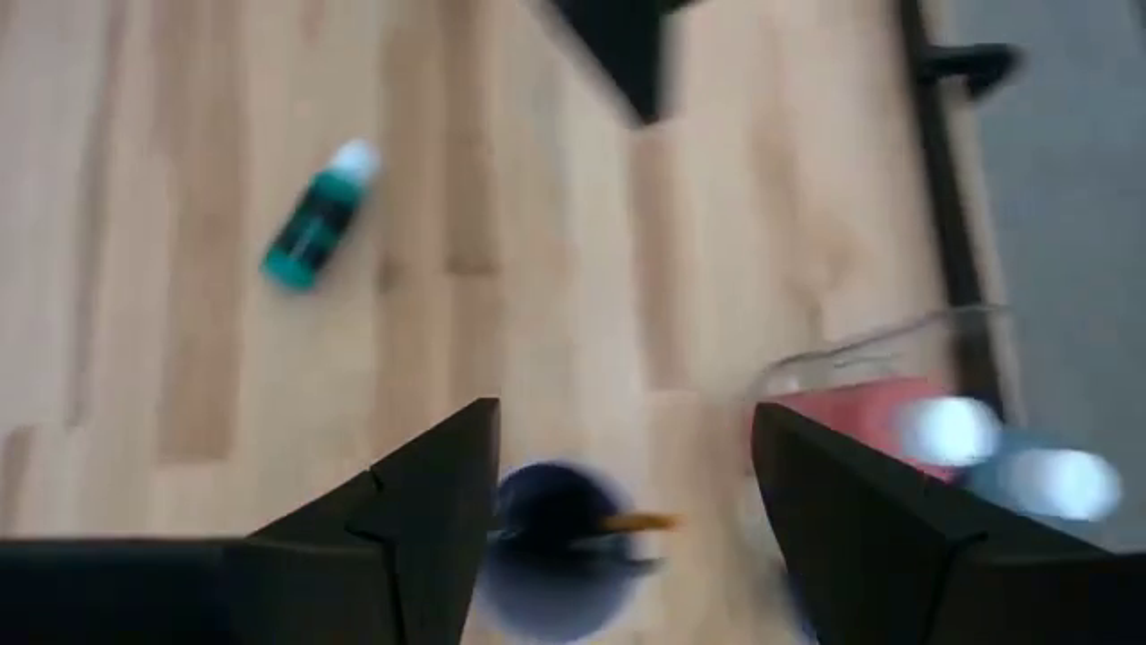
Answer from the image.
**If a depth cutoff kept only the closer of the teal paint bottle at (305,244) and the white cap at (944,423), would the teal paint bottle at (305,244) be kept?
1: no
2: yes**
1

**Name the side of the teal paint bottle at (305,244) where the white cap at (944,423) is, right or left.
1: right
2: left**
1

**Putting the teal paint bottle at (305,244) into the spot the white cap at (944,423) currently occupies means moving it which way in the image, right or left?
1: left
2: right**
2

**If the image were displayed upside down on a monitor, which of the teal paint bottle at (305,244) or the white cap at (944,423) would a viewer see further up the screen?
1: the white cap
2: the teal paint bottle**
1

